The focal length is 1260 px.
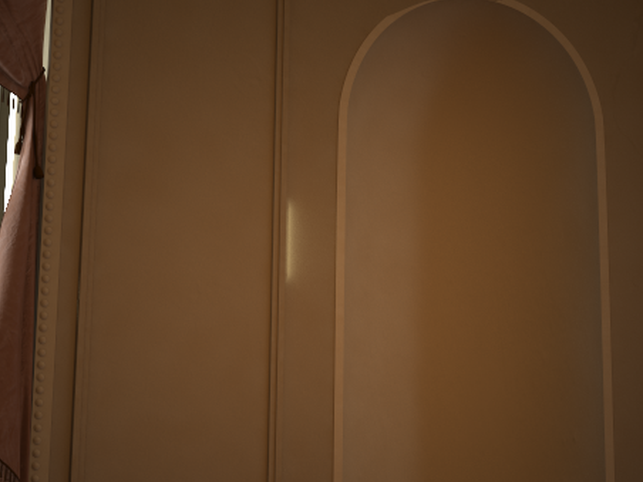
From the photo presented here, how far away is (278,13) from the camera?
4.45 meters

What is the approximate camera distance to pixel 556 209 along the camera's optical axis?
15.6 ft

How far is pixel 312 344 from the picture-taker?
426cm

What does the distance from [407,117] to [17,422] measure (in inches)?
78.9

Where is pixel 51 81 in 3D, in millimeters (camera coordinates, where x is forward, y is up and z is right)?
(4076, 513, -870)

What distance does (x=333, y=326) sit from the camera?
4295 mm

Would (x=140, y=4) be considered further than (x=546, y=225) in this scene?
No

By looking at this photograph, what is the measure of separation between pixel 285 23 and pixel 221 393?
1318 millimetres

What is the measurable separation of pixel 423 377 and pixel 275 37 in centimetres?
138

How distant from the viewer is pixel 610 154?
14.8 feet

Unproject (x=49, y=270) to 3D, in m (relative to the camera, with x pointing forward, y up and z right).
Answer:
(3.95, -0.09, -0.86)

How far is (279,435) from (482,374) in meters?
1.00

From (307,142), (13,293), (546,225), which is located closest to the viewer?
(13,293)

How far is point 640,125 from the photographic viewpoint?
178 inches

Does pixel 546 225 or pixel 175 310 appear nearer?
pixel 175 310

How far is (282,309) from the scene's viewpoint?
4234mm

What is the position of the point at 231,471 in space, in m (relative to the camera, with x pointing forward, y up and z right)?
(4.09, -0.75, -0.30)

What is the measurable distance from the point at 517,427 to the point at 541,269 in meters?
0.60

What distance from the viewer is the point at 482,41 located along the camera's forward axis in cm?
484

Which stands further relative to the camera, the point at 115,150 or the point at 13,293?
the point at 115,150

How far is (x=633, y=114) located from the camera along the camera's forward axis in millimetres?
4547

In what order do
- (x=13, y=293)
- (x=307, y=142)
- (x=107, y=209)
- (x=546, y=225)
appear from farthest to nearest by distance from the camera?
(x=546, y=225) → (x=307, y=142) → (x=107, y=209) → (x=13, y=293)

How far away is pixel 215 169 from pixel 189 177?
96 mm
